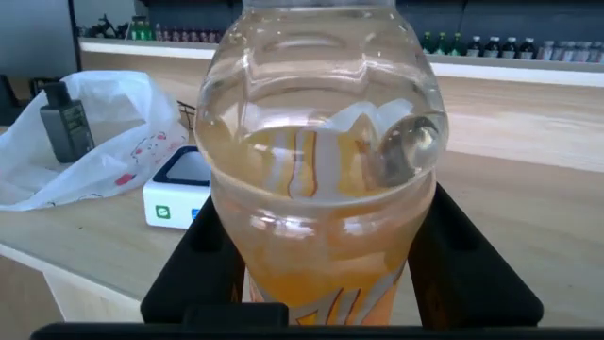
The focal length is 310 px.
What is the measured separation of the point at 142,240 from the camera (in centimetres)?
36.0

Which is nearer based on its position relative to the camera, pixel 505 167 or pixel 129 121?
pixel 505 167

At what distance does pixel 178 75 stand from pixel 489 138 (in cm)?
72.0

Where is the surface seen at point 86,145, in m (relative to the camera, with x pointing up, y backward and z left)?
(0.045, -0.582, 0.406)

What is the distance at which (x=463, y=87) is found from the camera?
523mm

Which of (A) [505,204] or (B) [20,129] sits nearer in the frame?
(A) [505,204]

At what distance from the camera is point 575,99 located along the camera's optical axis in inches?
18.43

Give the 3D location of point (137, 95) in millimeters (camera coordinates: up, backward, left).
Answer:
(144, -601, 320)

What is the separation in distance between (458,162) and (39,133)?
73.8 centimetres

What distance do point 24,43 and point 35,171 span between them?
50.2 centimetres

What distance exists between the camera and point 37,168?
0.53 meters

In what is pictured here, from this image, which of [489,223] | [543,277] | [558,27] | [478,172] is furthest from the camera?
[558,27]

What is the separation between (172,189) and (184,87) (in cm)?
54.6

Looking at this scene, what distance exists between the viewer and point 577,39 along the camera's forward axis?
1472 mm

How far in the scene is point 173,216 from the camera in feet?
1.16

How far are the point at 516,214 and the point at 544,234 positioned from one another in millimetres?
39

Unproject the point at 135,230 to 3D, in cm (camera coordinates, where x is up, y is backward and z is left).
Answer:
(-7.4, -37.4, 20.1)

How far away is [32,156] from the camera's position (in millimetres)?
543

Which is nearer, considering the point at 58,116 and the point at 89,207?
the point at 89,207

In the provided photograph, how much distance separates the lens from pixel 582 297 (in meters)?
0.28

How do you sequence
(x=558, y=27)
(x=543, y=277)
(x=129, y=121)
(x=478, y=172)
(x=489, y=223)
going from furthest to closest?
1. (x=558, y=27)
2. (x=129, y=121)
3. (x=478, y=172)
4. (x=489, y=223)
5. (x=543, y=277)

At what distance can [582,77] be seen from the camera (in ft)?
1.40

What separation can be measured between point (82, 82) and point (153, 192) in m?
0.42
